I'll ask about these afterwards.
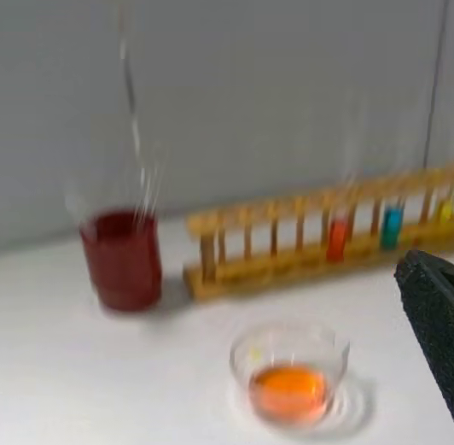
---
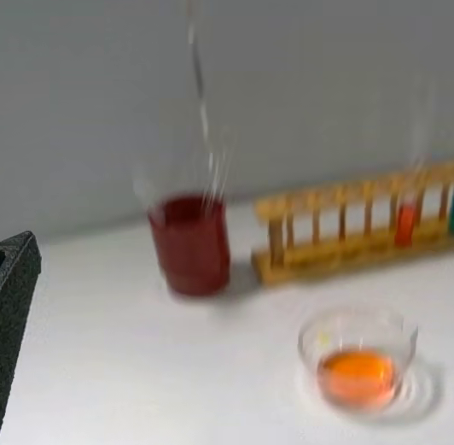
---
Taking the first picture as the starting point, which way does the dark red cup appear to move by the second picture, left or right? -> Right.
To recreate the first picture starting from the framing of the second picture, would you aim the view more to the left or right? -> Right.
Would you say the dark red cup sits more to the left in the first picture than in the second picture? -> Yes.
